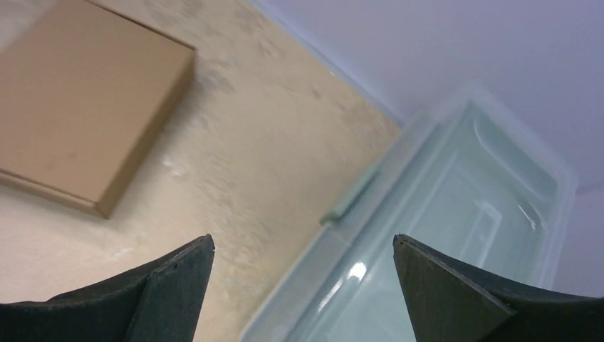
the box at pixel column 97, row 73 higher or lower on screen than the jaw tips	higher
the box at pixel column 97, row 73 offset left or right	10.5 in to the left
